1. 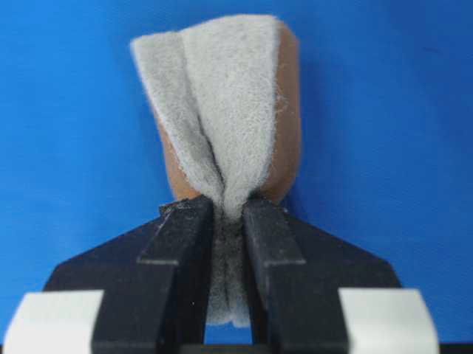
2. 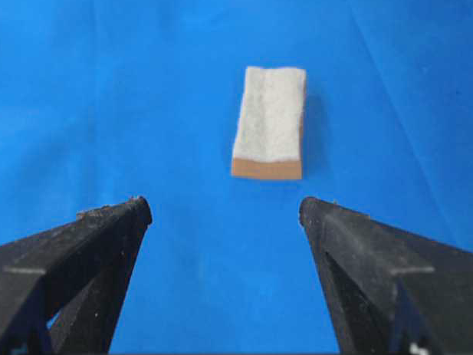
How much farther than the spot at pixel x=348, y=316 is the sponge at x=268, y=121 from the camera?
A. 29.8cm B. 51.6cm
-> A. 29.8cm
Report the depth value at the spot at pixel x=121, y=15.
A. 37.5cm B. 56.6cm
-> B. 56.6cm
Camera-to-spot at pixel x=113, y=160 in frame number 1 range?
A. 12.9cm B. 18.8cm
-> B. 18.8cm
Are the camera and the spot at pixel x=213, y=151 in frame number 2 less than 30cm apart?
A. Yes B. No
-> B. No
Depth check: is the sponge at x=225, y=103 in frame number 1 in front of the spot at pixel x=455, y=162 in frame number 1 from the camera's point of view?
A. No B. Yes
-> B. Yes
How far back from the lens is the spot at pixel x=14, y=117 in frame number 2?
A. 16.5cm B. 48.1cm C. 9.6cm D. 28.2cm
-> B. 48.1cm
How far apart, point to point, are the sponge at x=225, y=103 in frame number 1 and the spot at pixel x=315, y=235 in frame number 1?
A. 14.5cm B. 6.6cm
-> B. 6.6cm
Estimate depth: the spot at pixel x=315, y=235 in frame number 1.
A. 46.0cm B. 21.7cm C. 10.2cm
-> C. 10.2cm
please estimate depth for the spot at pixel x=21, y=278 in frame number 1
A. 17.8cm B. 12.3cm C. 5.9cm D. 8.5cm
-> A. 17.8cm
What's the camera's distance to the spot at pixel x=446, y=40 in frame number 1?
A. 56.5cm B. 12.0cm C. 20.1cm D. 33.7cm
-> C. 20.1cm
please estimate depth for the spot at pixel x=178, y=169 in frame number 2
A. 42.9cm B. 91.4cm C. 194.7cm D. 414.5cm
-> A. 42.9cm
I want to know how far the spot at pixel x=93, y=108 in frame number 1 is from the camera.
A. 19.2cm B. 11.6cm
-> A. 19.2cm
